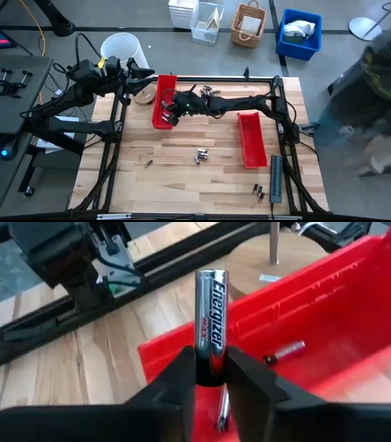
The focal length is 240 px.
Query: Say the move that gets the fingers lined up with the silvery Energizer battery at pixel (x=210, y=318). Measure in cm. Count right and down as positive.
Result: [-0.3, -2.1]
